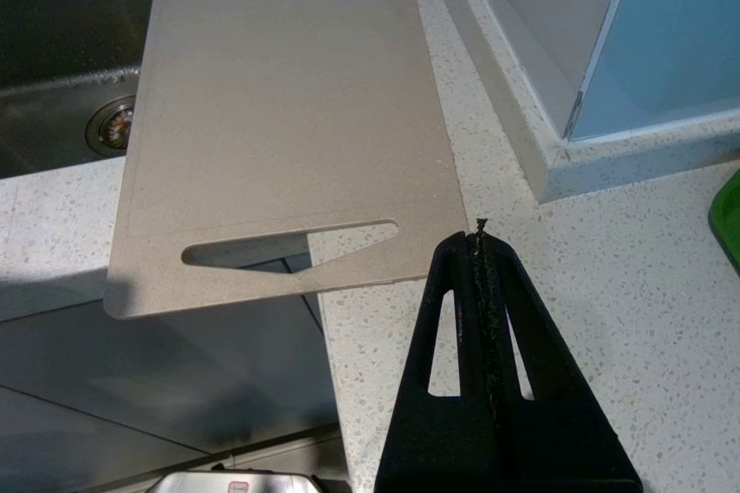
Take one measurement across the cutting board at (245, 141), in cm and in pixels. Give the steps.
True size ≈ 24.4 cm
Edge pixels: (127, 157), (442, 115)
Size in the image = √((442 - 127)² + (157 - 115)²) = 318 px
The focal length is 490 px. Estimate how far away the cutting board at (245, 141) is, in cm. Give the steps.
Distance from the camera = focal length · true size / size in the image = 490 · 24.4 / 318 = 37.6 cm
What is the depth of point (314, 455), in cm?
103.8
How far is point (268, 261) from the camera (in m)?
0.346
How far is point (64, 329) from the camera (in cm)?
39.8
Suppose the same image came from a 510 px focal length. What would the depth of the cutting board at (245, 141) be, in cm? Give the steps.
Distance from the camera = focal length · true size / size in the image = 510 · 24.4 / 318 = 39.1 cm
